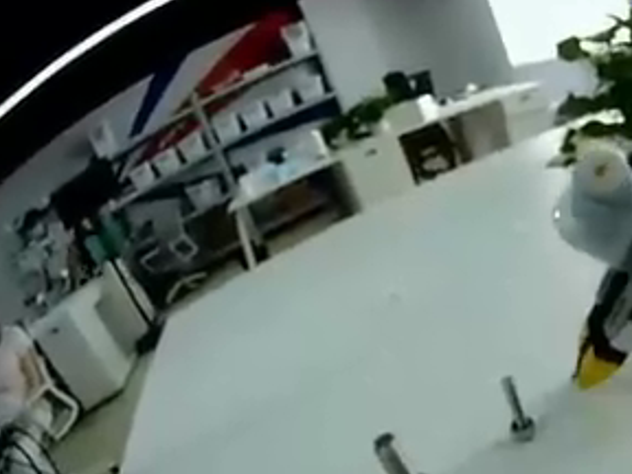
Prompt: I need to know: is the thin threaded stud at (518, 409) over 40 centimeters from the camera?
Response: Nope

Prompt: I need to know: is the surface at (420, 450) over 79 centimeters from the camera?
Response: Nope

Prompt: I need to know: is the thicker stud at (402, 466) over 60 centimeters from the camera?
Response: Nope

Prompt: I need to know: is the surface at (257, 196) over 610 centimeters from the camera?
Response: Nope

